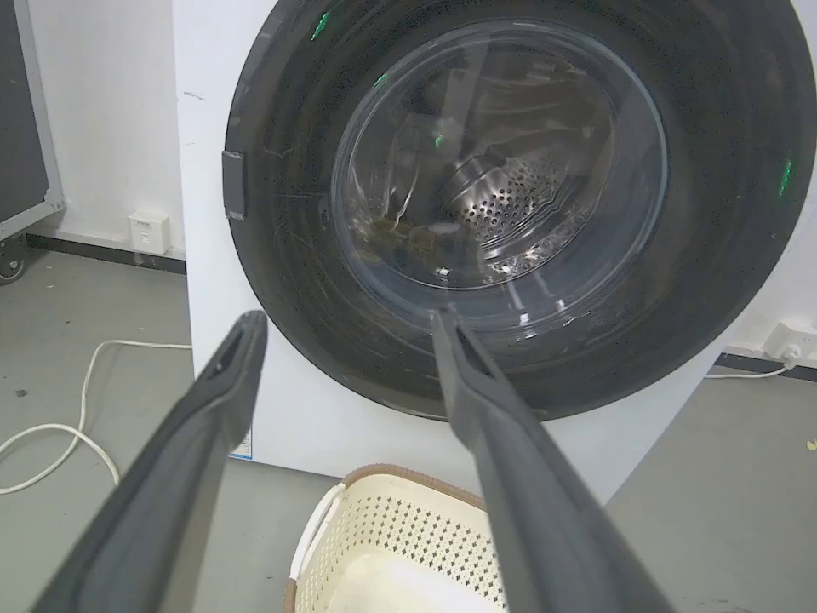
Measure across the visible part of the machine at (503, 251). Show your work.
Real size ≈ 56.4 cm
Endpoints: (188, 251), (783, 251)
Size in the image = 783 − 188 = 595 px
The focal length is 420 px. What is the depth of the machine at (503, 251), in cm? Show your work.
Depth = focal length × real size ÷ size in the image = 420 × 56.4 ÷ 595 = 39.8 cm
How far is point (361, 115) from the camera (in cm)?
38.1
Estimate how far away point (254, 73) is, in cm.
34.1
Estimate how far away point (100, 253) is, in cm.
116.5
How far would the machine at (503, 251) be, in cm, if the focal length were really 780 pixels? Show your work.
Depth = focal length × real size ÷ size in the image = 780 × 56.4 ÷ 595 = 73.9 cm
